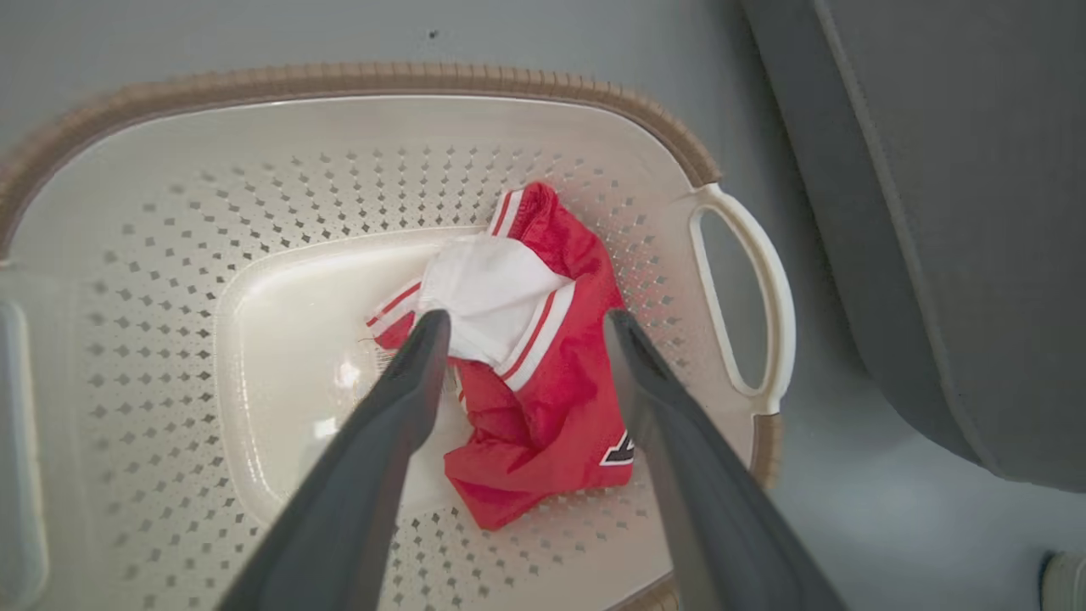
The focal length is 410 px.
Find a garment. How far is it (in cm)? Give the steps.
Location: (518, 281)
Opposite edges: (462, 240), (590, 487)
Size in pixels = √((590 - 462)² + (487 - 240)²) = 278 px
Physical size ≈ 17.0 cm
Depth = focal length · physical size / size in pixels = 410 · 17.0 / 278 = 25.1 cm
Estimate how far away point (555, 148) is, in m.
0.233
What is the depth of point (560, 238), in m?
0.280
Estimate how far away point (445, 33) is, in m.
0.358
